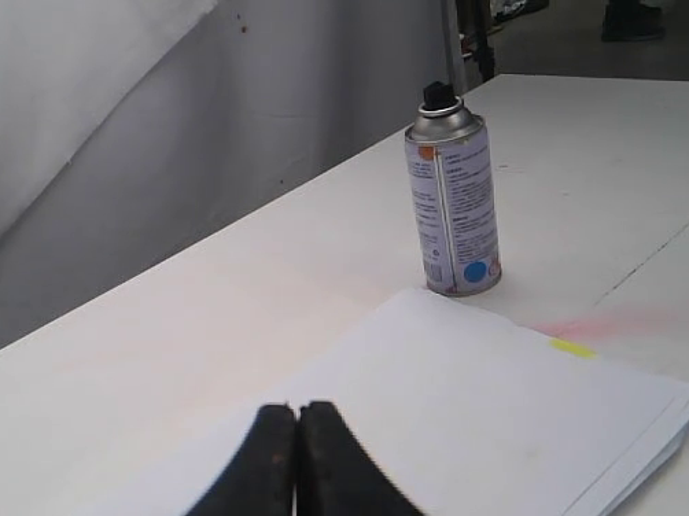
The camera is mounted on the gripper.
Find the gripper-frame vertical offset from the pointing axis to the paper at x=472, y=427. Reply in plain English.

It's 14.4 cm down.

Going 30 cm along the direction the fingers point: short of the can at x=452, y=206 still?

yes

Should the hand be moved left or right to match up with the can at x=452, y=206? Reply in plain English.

I'd say right.

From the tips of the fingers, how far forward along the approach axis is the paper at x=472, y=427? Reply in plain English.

Estimated 25.5 cm.

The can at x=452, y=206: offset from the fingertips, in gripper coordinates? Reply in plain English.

You'd move 11.6 cm to the right, 3.9 cm down and 38.7 cm forward.

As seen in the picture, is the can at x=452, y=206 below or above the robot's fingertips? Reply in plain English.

The can at x=452, y=206 appears above the robot's fingertips in the picture.

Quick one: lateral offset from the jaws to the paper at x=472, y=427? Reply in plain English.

About 10.8 cm to the right, I think.

